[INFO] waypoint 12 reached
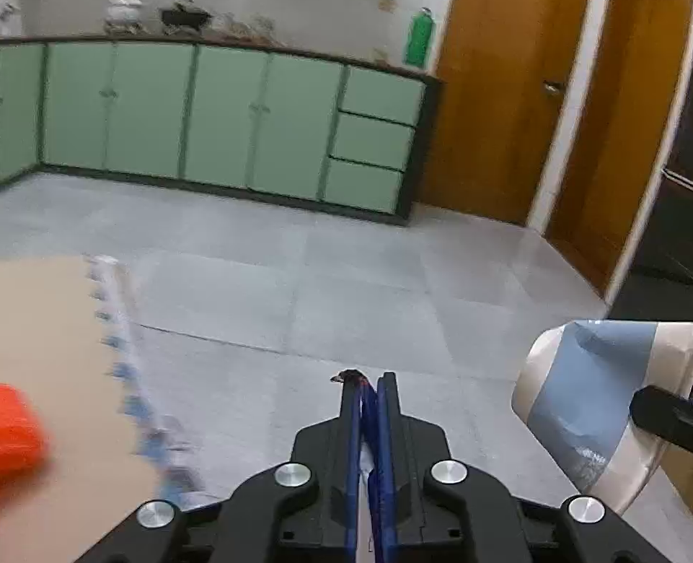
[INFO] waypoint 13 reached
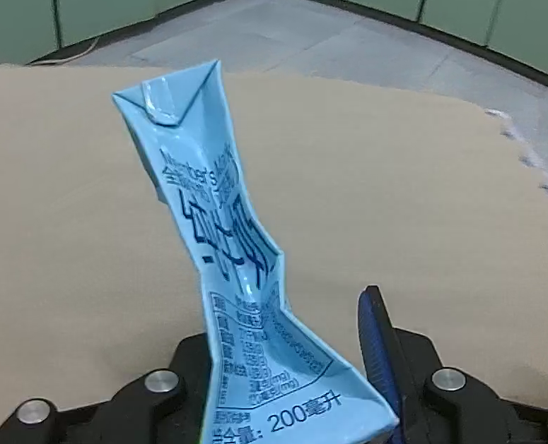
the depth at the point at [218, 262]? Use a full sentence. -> The point at [218, 262] has a depth from the camera of 0.09 m.
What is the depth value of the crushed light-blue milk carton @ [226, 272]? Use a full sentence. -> The crushed light-blue milk carton @ [226, 272] appears at a camera distance of 0.09 m.
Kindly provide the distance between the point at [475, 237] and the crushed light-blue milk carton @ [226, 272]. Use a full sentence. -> The 3D distance between the point at [475, 237] and the crushed light-blue milk carton @ [226, 272] comes to 0.21 m.
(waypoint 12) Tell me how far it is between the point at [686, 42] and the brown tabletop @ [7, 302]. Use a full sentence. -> As the crow flies, the point at [686, 42] to the brown tabletop @ [7, 302] is 2.56 m.
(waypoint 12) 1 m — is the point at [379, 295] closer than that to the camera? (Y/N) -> N
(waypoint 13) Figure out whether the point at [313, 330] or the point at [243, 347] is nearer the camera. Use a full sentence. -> Comparing the point at [243, 347] with the point at [313, 330], the nearer to the camera is the point at [243, 347].
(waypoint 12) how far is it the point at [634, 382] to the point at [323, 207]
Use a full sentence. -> The segment joining the point at [634, 382] and the point at [323, 207] has a length of 2.07 m.
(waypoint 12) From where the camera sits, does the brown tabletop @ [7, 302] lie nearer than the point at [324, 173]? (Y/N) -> Y
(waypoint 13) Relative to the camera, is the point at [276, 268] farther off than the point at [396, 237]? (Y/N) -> N
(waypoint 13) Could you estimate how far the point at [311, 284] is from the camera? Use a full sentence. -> The distance from the camera to the point at [311, 284] is 0.23 m.
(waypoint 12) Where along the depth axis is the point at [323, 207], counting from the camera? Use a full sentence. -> The picture puts the point at [323, 207] at a depth of 2.16 m.
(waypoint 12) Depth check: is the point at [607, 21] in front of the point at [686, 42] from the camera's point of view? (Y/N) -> N
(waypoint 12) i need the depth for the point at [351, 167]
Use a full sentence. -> Along the camera's viewing axis, the point at [351, 167] is 2.07 m out.
